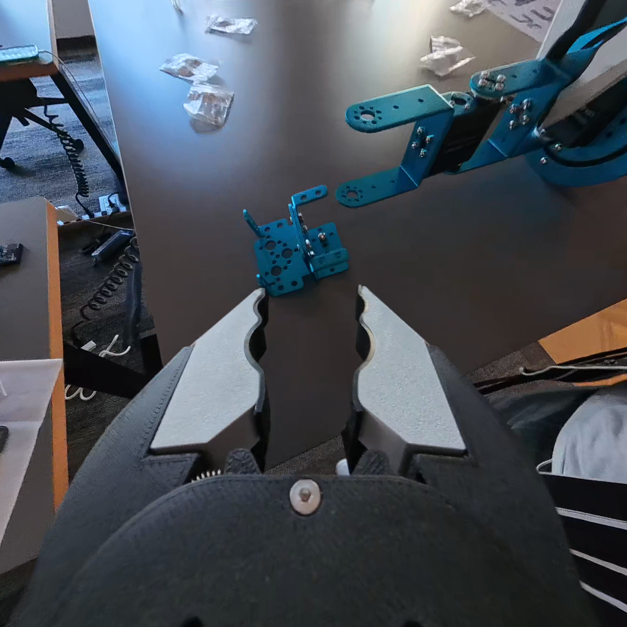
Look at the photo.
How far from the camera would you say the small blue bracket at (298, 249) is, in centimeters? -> approx. 19 cm
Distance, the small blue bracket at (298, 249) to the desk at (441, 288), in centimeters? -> approx. 11 cm
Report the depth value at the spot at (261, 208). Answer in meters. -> approx. 0.22 m
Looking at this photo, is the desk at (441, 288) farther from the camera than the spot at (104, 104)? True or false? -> false
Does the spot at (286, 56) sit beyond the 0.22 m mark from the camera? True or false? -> true
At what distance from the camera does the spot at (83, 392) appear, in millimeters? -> approx. 1112 mm
